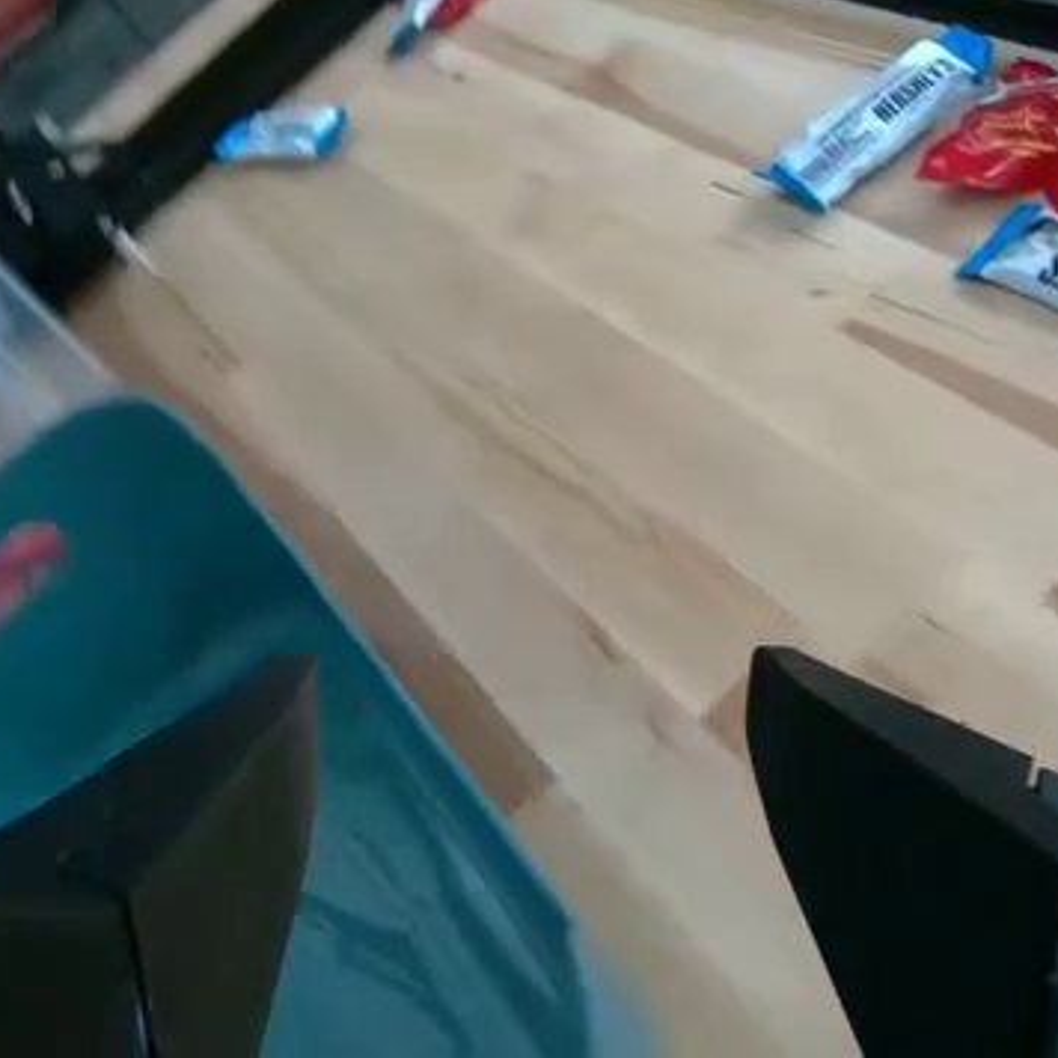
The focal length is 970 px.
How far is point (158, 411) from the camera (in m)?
0.297
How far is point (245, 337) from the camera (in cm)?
49.7
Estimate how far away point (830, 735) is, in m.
0.085
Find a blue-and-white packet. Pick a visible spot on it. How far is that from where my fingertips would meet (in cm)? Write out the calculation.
Where the fingertips would meet: at (549, 689), depth ~ 10.9 cm
Blue-and-white packet: at (890, 111), depth ~ 36.0 cm
Forward = object depth - fingertip depth = 36.0 - 10.9 = 25.1 cm
Right of the fingertips ~ 15.2 cm
Down from the fingertips ~ -17.4 cm
Straight-line distance = sqrt(forward**2 + right**2 + down**2) = sqrt(25.1**2 + 15.2**2 + (-17.4)**2) = 34.1 cm
